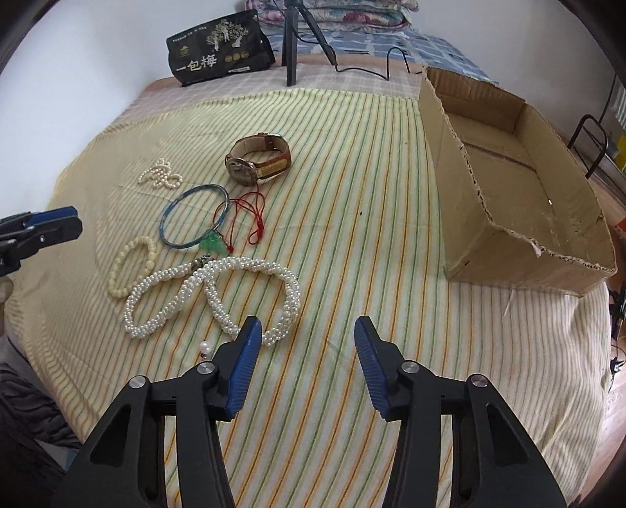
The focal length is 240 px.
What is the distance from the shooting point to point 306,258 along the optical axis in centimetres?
16.0

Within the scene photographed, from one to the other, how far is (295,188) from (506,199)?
0.20 m

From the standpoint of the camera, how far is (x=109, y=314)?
15.5 cm

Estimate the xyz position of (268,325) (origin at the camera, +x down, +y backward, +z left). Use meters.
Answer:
(0.041, -0.143, 0.024)

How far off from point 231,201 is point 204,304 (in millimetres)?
90

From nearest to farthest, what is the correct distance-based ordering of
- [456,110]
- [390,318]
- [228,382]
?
1. [228,382]
2. [390,318]
3. [456,110]

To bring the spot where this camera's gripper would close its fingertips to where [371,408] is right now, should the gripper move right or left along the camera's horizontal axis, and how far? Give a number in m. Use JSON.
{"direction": "right", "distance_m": 0.034}

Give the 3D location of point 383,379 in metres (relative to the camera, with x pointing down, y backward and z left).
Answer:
(0.041, -0.072, -0.026)

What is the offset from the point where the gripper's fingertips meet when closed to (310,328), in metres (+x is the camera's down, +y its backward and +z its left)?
(0.004, -0.010, 0.000)

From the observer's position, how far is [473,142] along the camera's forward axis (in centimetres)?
20.1

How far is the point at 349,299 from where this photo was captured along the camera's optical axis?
0.475 feet

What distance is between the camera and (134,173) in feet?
0.79

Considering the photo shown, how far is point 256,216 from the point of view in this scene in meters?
0.18

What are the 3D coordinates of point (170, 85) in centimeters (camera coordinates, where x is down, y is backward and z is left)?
(-46.6, -43.7, 36.8)

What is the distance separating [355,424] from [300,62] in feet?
1.87

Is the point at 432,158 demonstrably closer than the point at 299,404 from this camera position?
No

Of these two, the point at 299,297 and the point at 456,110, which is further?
the point at 456,110

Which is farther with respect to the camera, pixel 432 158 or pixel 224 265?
pixel 432 158

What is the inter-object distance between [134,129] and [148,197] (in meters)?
0.25

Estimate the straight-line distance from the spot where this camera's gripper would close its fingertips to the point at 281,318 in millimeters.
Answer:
19

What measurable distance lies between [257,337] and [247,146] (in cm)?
18.5

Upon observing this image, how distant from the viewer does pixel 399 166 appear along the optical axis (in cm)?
19.2

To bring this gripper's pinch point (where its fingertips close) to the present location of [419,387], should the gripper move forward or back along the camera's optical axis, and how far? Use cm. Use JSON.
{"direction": "back", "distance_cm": 6.5}

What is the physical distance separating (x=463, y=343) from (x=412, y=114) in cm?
25.9

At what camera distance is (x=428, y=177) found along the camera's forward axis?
7.25 inches

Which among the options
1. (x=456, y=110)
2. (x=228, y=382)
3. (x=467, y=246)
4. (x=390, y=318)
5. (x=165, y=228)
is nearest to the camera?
(x=228, y=382)

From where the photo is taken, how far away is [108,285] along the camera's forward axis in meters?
0.17
